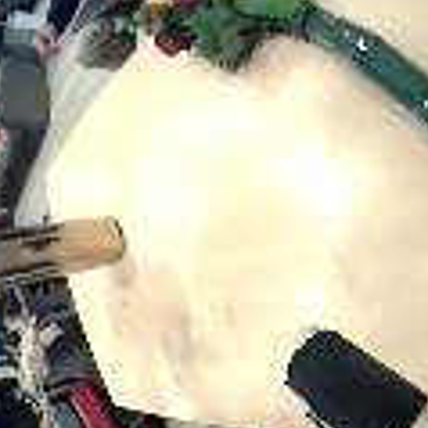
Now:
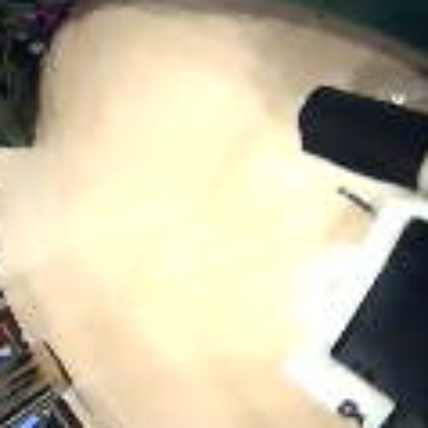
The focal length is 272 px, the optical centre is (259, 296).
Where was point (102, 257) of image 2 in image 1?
[269, 134]
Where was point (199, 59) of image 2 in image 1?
[351, 83]
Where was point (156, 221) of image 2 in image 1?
[316, 122]
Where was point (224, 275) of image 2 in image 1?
[340, 142]
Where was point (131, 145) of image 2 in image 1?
[314, 96]
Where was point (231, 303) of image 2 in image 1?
[339, 152]
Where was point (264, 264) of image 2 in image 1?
[355, 139]
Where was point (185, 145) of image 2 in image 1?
[339, 103]
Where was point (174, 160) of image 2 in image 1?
[333, 106]
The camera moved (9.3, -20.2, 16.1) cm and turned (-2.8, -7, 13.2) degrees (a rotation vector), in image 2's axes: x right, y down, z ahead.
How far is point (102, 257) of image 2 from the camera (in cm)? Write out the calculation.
In image 1: (269, 134)
Lens distortion: too large to triangulate
Depth: about 14.6 cm
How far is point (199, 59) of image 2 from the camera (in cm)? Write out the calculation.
In image 1: (351, 83)
Lens distortion: too large to triangulate
Depth: about 6.6 cm
